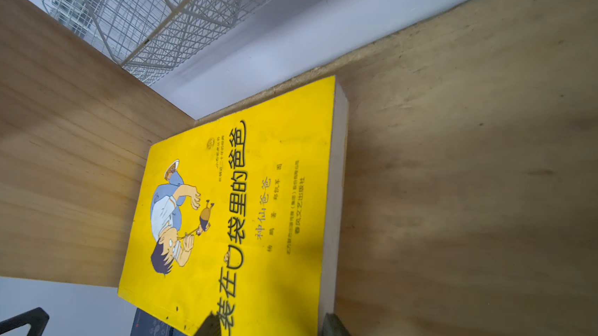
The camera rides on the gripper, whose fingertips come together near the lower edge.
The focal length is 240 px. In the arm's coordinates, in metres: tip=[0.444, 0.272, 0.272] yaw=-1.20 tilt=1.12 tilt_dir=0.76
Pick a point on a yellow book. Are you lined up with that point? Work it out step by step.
Yellow book: at (239, 227)
Going straight down, the gripper lands at: (280, 328)
Offset right in the picture ≈ -0.022 m
Offset up in the picture ≈ 0.047 m
Picture right, in the arm's axes = (cos(yaw), sin(yaw)) = (cos(-1.20), sin(-1.20)) = (0.362, -0.932)
Picture up, in the arm's axes = (-sin(yaw), cos(yaw)) = (0.932, 0.362)
Move = offset right * picture right + offset up * picture up = -0.022 * (0.362, -0.932) + 0.047 * (0.932, 0.362) = (0.036, 0.038) m
Target = tip + move = (0.444, 0.272) + (0.036, 0.038) = (0.480, 0.310) m
Length of the move = sqrt(0.036^2 + 0.038^2) = 0.052 m
Lined up (within 0.02 m)? 0.052 >= 0.02, so no
